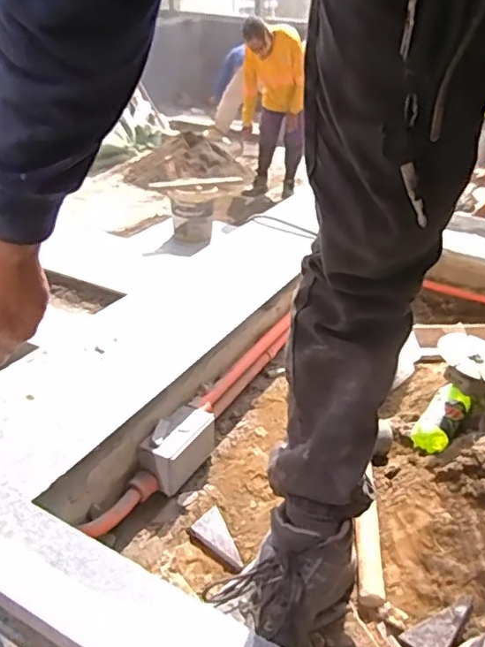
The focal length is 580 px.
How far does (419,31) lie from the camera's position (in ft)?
1.327

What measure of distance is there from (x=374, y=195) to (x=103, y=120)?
212mm

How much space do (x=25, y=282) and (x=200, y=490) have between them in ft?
1.662

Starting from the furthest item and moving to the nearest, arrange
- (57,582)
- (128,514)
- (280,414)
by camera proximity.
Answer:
(280,414) > (128,514) > (57,582)

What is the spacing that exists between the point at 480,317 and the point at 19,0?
4.237 ft

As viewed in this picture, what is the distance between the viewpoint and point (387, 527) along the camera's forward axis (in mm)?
788

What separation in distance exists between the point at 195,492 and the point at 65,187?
55.6 centimetres

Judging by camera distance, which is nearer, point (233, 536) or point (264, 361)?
point (233, 536)

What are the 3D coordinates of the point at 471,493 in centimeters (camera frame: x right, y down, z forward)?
(30.9, 23.0, 75.2)

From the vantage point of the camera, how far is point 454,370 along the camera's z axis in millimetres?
859

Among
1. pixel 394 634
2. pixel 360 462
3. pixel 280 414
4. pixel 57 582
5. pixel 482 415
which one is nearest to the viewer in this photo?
pixel 57 582

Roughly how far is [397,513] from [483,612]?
0.587 ft

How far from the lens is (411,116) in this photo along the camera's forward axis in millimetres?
431

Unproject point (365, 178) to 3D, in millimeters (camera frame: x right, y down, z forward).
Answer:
(97, -112, 468)

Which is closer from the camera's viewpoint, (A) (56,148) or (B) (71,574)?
(A) (56,148)

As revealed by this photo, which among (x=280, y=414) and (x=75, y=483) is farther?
(x=280, y=414)

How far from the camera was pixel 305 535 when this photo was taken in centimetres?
59.1

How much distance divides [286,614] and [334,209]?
1.353ft

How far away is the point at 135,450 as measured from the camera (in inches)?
31.66

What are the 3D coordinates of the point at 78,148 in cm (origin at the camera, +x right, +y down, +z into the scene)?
(-10.2, -10.7, 37.9)

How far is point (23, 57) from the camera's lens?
1.095ft

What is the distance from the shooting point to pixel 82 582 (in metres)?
0.480

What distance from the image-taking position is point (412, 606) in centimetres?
68.2
